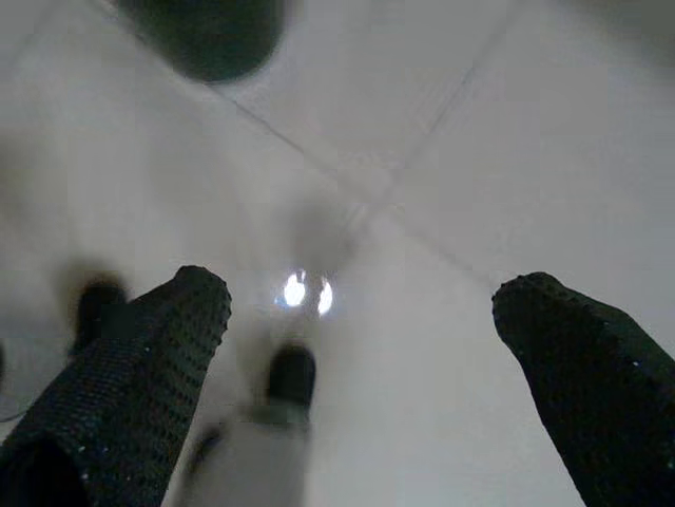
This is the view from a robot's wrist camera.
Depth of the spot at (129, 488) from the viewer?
6.2 centimetres.
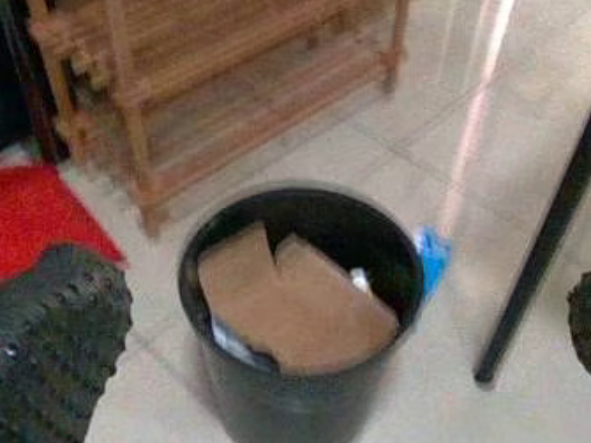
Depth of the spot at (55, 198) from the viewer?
110.6 centimetres.
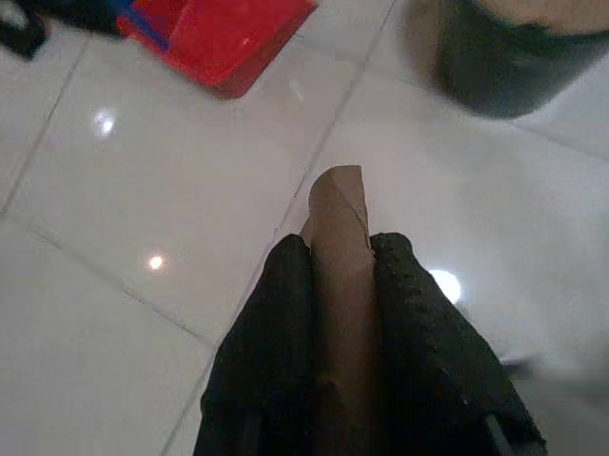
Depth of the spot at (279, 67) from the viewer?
68.8 centimetres.
